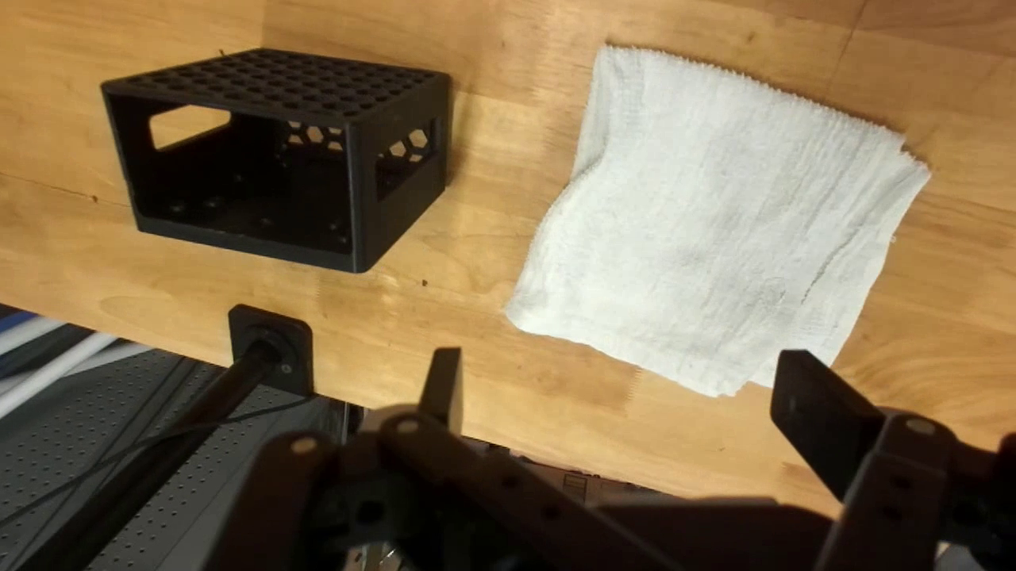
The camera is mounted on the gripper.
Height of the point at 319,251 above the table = 137 mm
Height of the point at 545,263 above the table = 23 mm
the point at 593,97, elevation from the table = 0 mm
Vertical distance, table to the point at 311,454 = 312 mm
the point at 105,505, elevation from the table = 190 mm
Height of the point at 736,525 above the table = 311 mm
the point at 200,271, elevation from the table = 0 mm
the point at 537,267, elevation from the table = 20 mm
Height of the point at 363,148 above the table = 129 mm
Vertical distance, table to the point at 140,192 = 132 mm
